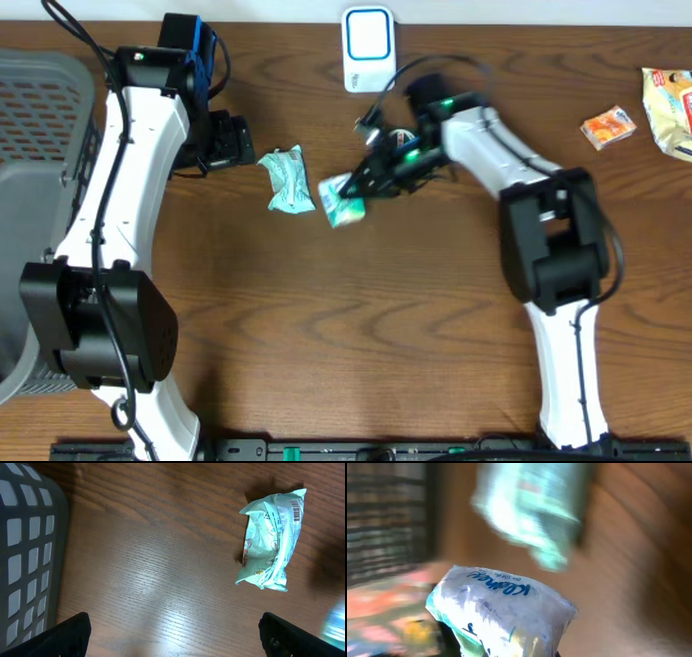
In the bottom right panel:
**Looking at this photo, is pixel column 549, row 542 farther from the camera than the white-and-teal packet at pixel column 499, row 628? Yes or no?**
yes

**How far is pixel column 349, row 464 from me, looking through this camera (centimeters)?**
32.7cm

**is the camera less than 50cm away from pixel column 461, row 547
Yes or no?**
yes

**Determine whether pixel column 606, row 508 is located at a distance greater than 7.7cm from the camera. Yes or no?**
yes

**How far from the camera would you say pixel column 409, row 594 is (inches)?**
44.4in

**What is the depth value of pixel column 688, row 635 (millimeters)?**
109mm

